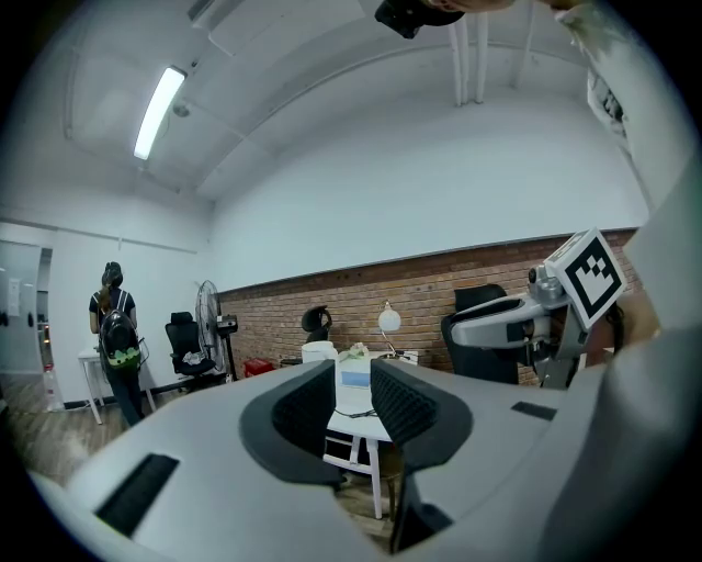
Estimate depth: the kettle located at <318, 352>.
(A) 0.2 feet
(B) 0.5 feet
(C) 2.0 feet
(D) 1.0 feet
C
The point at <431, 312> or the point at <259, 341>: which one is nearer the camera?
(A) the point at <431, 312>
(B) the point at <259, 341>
A
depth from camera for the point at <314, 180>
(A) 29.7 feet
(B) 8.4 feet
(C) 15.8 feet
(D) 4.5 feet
D
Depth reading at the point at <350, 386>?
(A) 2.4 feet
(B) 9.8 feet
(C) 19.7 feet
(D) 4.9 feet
A
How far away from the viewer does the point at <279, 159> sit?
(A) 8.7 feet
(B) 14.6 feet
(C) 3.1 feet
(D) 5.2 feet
D
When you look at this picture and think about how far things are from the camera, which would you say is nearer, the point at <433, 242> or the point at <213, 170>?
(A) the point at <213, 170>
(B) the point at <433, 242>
B
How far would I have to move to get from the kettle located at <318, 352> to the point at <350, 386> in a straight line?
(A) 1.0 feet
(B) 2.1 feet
A
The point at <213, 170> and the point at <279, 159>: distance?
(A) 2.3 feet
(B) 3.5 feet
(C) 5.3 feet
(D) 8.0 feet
B
